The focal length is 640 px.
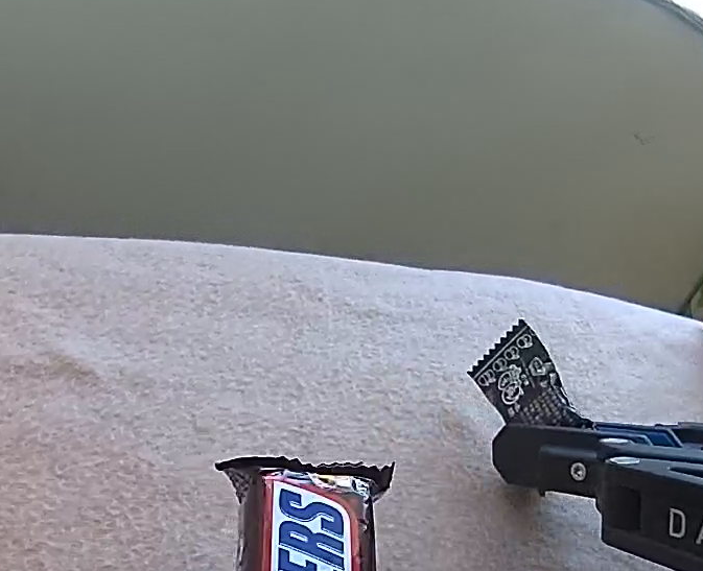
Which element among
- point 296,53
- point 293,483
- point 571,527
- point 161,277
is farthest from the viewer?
point 296,53

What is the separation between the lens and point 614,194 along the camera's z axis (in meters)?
0.777

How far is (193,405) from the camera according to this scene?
185 mm

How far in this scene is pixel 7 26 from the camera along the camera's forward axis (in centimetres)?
48.7

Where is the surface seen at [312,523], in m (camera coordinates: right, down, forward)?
(-0.007, 0.045, 0.117)

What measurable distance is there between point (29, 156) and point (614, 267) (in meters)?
0.738

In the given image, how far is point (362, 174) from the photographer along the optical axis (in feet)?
2.227

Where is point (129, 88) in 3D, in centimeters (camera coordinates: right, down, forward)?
(-19.8, -19.3, 55.6)

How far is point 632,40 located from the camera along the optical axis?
2.130 feet

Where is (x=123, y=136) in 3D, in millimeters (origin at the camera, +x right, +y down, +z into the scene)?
(-211, -152, 581)

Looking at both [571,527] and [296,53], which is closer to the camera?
[571,527]

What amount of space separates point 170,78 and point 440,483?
19.41 inches

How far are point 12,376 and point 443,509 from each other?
5.37 inches

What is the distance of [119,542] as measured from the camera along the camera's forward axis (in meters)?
0.141

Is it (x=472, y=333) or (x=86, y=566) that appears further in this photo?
(x=472, y=333)

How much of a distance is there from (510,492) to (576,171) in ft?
2.055

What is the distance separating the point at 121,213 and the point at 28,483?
51.9 centimetres

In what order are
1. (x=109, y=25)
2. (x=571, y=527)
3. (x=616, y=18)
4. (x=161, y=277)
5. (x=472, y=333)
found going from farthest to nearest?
(x=616, y=18), (x=109, y=25), (x=472, y=333), (x=161, y=277), (x=571, y=527)

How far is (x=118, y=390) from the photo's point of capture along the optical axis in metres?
0.180

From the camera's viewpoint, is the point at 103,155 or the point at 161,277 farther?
the point at 103,155

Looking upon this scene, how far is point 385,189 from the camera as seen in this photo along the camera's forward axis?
69.6 centimetres

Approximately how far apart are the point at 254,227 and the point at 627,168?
46.3 cm

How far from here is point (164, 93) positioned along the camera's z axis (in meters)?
0.569
